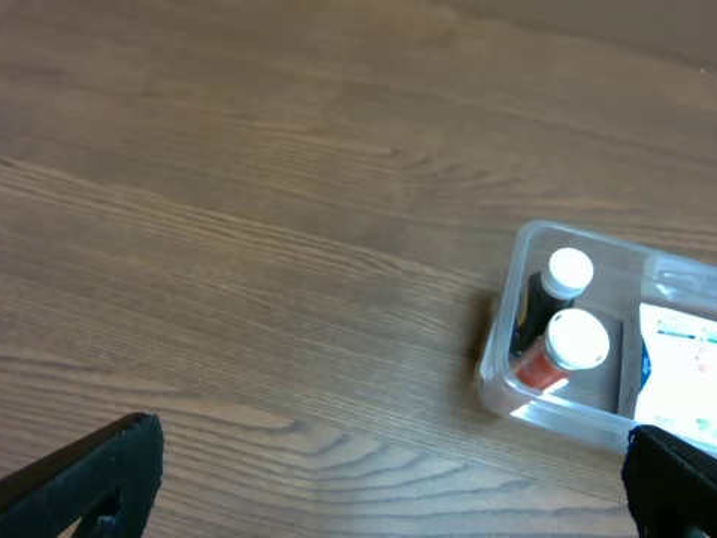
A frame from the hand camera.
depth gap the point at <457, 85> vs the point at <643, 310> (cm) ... 16
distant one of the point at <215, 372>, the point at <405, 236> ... point at <405, 236>
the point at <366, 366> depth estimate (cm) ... 39
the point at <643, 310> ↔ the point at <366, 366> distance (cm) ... 23
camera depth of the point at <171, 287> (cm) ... 42
